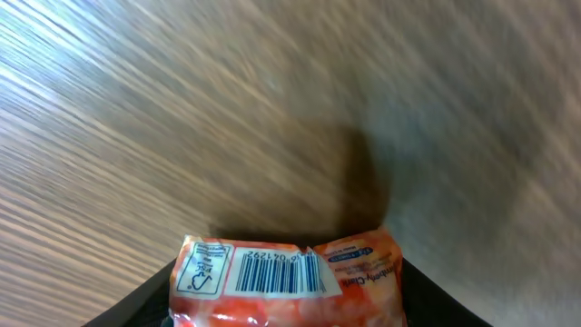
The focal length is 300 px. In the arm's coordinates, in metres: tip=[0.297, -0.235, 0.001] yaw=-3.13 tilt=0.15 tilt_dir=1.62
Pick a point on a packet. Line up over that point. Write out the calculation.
Packet: at (290, 290)
Spot straight below the gripper: (288, 240)
Error right in the image ≈ 0.001 m
Error up in the image ≈ 0.017 m, after correcting for the viewing angle (in raw pixels, the point is below the landing spot)
Image right, in the arm's axes = (cos(yaw), sin(yaw)) = (cos(-3.13), sin(-3.13)) = (-1.000, -0.012)
Image up, in the arm's axes = (-sin(yaw), cos(yaw)) = (0.012, -1.000)
Move = error right · image right + error up · image up = 0.001 · (-1.000, -0.012) + 0.017 · (0.012, -1.000) = (-0.001, -0.017) m
Target = tip + move = (0.297, -0.235) + (-0.001, -0.017) = (0.296, -0.252) m
Length of the move = √((-0.001)² + (-0.017)²) = 0.017 m
Already lined up (within 0.02 m)? 0.017 < 0.02, so yes
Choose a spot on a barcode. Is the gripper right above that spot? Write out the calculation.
Barcode: at (276, 272)
Spot straight below the gripper: (288, 240)
Error right in the image ≈ -0.003 m
Error up in the image ≈ 0.017 m, after correcting for the viewing angle (in raw pixels, the point is below the landing spot)
Image right, in the arm's axes = (cos(yaw), sin(yaw)) = (cos(-3.13), sin(-3.13)) = (-1.000, -0.012)
Image up, in the arm's axes = (-sin(yaw), cos(yaw)) = (0.012, -1.000)
Move = error right · image right + error up · image up = -0.003 · (-1.000, -0.012) + 0.017 · (0.012, -1.000) = (0.003, -0.017) m
Target = tip + move = (0.297, -0.235) + (0.003, -0.017) = (0.300, -0.252) m
Length of the move = √(0.003² + (-0.017)²) = 0.017 m
Lined up (within 0.02 m)? 0.017 < 0.02, so yes
